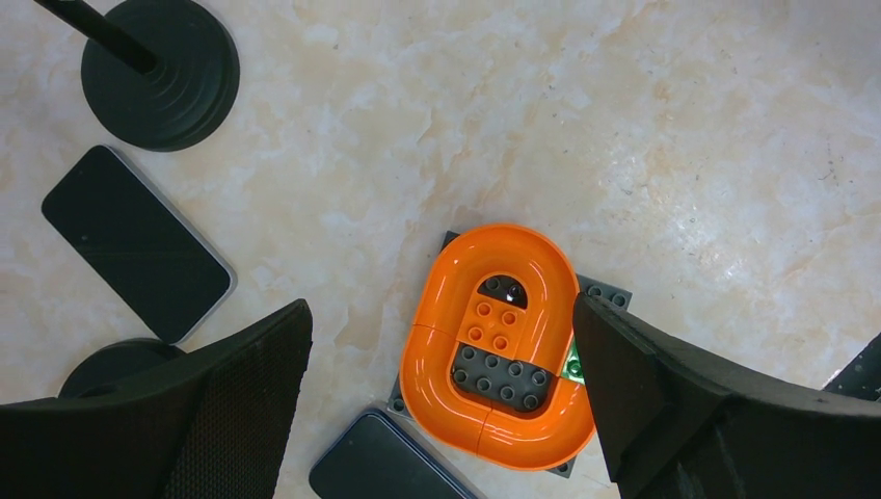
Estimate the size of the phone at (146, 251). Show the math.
True size ≈ 14.7 cm
Edge pixels: (71, 171), (206, 315)
Size in the image = √((206 - 71)² + (315 - 171)²) = 197 px
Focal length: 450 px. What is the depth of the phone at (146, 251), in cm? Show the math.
Depth = focal length · true size / size in the image = 450 · 14.7 / 197 = 33.6 cm
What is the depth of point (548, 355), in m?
0.277
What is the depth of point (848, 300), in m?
0.288
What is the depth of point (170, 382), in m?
0.078
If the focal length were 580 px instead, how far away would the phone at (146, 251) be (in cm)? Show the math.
Depth = focal length · true size / size in the image = 580 · 14.7 / 197 = 43.3 cm
